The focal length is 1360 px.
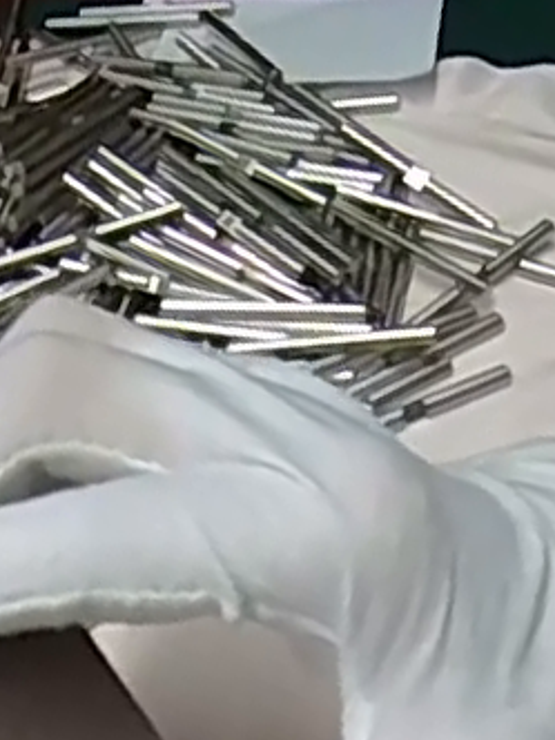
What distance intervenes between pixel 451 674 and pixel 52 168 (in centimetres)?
22.6

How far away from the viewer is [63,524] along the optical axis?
0.608 ft

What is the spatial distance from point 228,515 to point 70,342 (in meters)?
0.038

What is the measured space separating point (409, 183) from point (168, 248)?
7.2 centimetres

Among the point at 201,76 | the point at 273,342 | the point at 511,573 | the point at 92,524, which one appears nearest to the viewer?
the point at 92,524

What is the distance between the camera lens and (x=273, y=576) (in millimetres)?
188

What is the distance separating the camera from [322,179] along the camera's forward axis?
38.2 cm

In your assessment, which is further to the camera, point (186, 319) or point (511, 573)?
point (186, 319)

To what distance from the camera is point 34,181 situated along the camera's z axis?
14.97 inches

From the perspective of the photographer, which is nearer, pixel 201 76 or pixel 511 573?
pixel 511 573

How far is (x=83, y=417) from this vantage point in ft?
0.652

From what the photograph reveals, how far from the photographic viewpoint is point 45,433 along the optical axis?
0.198 m

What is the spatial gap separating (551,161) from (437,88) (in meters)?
0.048

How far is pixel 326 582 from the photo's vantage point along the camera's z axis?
189 millimetres

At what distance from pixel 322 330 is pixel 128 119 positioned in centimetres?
9.8

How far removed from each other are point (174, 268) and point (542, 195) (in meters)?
0.106

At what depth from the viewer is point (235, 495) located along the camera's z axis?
7.51 inches

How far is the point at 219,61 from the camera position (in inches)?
16.27

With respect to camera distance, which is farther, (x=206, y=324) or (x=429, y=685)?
(x=206, y=324)

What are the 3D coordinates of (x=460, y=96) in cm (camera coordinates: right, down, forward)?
(5.6, -8.3, 40.7)

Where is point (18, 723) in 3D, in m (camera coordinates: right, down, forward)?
(-0.036, 0.049, 0.194)

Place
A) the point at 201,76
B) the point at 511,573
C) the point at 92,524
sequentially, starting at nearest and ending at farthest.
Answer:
1. the point at 92,524
2. the point at 511,573
3. the point at 201,76

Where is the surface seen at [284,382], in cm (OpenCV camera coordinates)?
(0.1, 0.2, 22.5)
